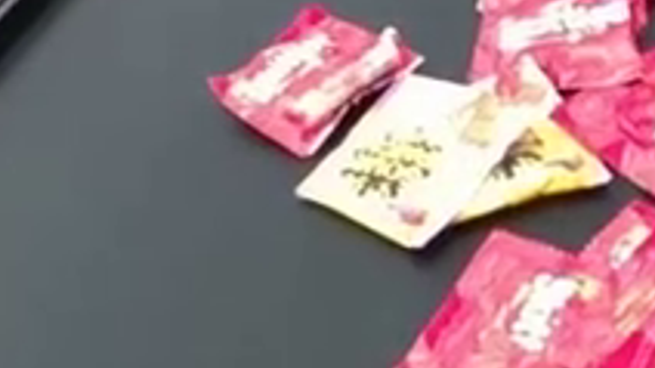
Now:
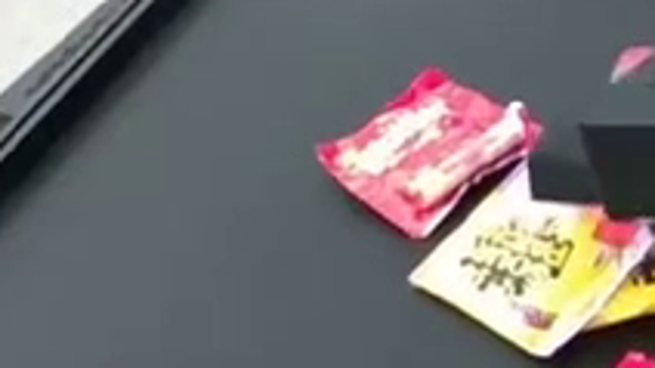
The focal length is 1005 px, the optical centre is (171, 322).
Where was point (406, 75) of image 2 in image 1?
[290, 13]
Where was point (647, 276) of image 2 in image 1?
[507, 172]
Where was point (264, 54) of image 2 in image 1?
[160, 4]
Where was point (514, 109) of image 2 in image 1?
[388, 35]
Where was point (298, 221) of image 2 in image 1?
[194, 149]
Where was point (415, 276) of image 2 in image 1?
[302, 189]
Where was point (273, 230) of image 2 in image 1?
[172, 159]
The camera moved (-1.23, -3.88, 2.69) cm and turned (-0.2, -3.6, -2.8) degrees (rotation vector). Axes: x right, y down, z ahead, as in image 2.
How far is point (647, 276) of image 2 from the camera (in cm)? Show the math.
In image 1: (507, 172)
Lens distortion: small
Without the rotation = (507, 172) rotated by (0.2, 3.6, 2.8) degrees = (586, 183)
Shift in y = 183 − 276 = -93 px
Pixels from centre = 183 − 322 = -139 px
Depth = (focal length × move down − pixels from centre × move ahead) ÷ shift = (1005 × (-3.88) − (-139) × 2.69) ÷ (-93) = (-3899.4 − (-373.91)) ÷ (-93) = -3525.49 ÷ (-93) = 37.9 cm
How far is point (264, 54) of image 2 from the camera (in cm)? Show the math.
In image 1: (160, 4)
Lens distortion: small
Without the rotation = (160, 4) rotated by (0.2, 3.6, 2.8) degrees = (239, 1)
Shift in y = 1 − 54 = -53 px
Pixels from centre = 1 − 322 = -321 px
Depth = (focal length × move down − pixels from centre × move ahead) ÷ shift = (1005 × (-3.88) − (-321) × 2.69) ÷ (-53) = (-3899.4 − (-863.49)) ÷ (-53) = -3035.91 ÷ (-53) = 57.3 cm
